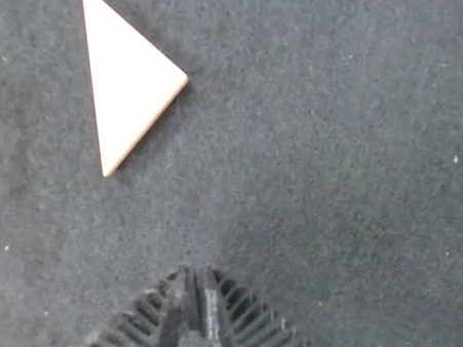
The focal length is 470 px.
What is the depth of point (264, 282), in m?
0.14
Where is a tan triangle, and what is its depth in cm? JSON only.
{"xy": [127, 73], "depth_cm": 12.1}
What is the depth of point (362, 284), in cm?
14.0
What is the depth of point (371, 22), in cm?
12.8
